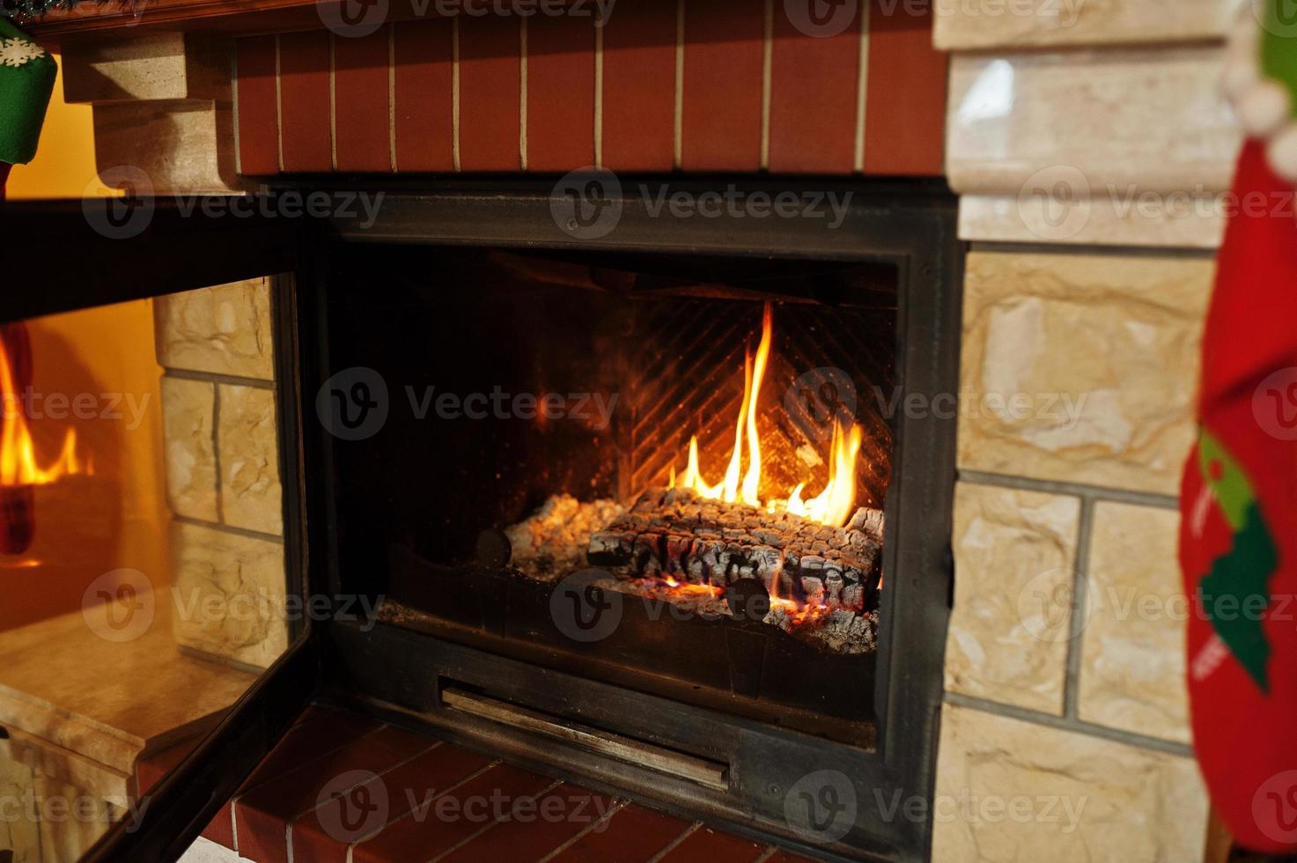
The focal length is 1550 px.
The depth of pixel <280, 596> is 4.7 ft.
The burning log at <745, 548> sits 4.7 ft from the camera.
The distance from the camera to pixel <866, 437> is 4.9 ft.
Pixel <738, 324> is at a depth of 5.1 ft.
Pixel <519, 360> is at a depth of 5.2 ft.
